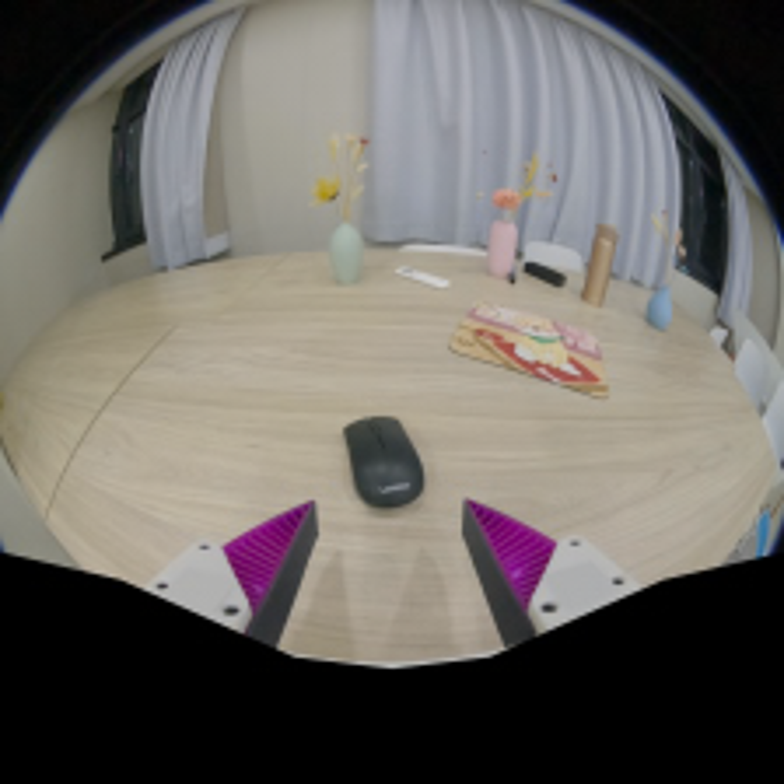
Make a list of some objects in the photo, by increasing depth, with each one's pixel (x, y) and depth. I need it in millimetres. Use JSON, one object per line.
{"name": "black computer mouse", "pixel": [383, 460], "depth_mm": 249}
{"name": "colorful placemat", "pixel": [554, 351], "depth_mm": 443}
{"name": "yellow flower", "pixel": [327, 190], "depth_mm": 494}
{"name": "pink flower", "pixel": [505, 201], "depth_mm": 555}
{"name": "green vase", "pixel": [348, 246], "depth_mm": 568}
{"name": "brown bottle", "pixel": [596, 278], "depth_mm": 590}
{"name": "pink vase", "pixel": [502, 243], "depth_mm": 644}
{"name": "white chair", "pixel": [551, 253], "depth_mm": 1146}

